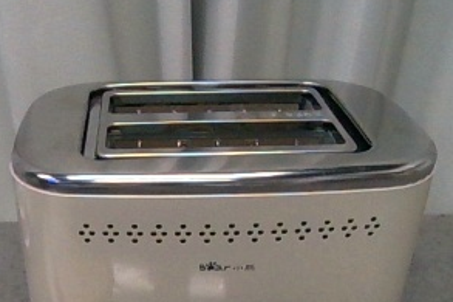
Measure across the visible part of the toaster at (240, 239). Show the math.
Actual size ~ 23.4 cm
Edges: (22, 239), (415, 239)
Size in the image = 415 - 22 = 393 px
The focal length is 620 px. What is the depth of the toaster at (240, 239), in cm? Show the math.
Distance from the camera = focal length * actual size / size in the image = 620 * 23.4 / 393 = 36.9 cm
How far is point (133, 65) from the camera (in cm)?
58.5
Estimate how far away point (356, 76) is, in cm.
57.6
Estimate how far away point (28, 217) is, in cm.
35.7
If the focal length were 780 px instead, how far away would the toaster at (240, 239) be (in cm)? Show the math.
Distance from the camera = focal length * actual size / size in the image = 780 * 23.4 / 393 = 46.4 cm
